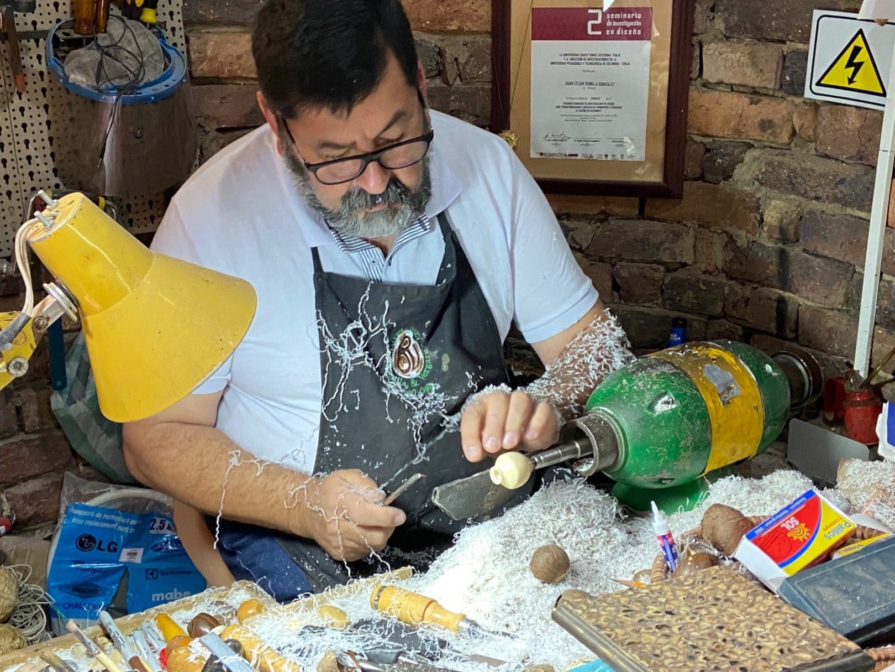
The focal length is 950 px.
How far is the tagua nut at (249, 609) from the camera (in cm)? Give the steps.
Edge pixels: (236, 616), (263, 603)
Actual span parallel to the image plane ≈ 3.3 cm
Span in the image = √((263 − 236)² + (616 − 603)²) = 30 px
Distance from the camera = focal length × actual span / span in the image = 950 × 3.3 / 30 = 104.5 cm
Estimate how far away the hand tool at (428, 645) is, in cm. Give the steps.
Edge pixels: (368, 659), (504, 661)
Actual span parallel to the image plane ≈ 13.4 cm
Span in the image = √((504 − 368)² + (661 − 659)²) = 136 px
Distance from the camera = focal length × actual span / span in the image = 950 × 13.4 / 136 = 93.6 cm
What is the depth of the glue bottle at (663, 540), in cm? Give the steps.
Edge pixels: (651, 501), (675, 567)
Actual span parallel to the image plane ≈ 7.4 cm
Span in the image = √((675 − 651)² + (567 − 501)²) = 70 px
Distance from the camera = focal length × actual span / span in the image = 950 × 7.4 / 70 = 100.4 cm
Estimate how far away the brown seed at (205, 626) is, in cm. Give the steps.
Edge pixels: (189, 636), (217, 619)
Actual span parallel to the image plane ≈ 3.5 cm
Span in the image = √((217 − 189)² + (636 − 619)²) = 33 px
Distance from the camera = focal length × actual span / span in the image = 950 × 3.5 / 33 = 100.8 cm
